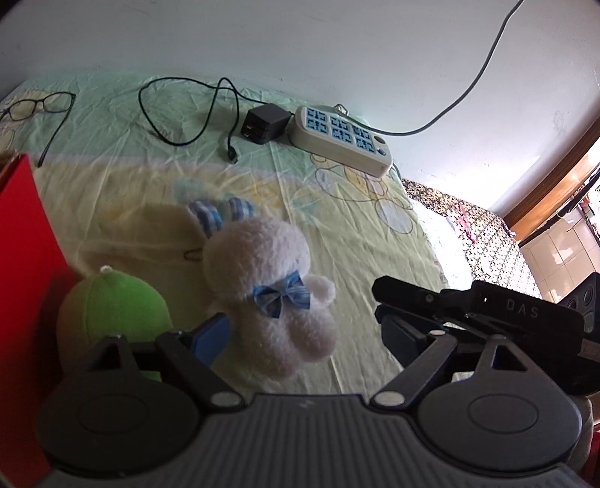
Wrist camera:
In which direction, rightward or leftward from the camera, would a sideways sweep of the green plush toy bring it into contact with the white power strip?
rightward
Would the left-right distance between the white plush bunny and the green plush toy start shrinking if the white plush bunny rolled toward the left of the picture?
yes
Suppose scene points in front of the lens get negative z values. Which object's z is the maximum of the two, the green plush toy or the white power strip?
the green plush toy
